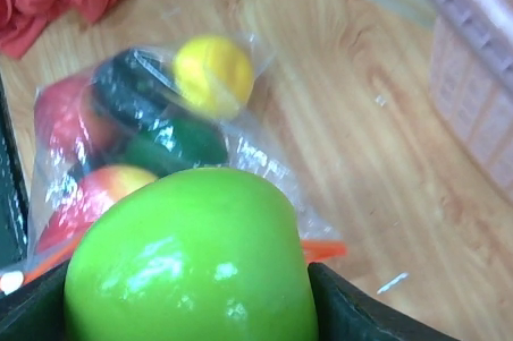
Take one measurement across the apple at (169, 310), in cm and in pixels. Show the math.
Actual size ≈ 6.5 cm
Opposite edges: (67, 332), (309, 281)
Size in the image = √((309 - 67)² + (332 - 281)²) = 247 px
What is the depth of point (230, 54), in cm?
36.7
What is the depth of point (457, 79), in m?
0.28
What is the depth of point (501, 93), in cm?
23.8
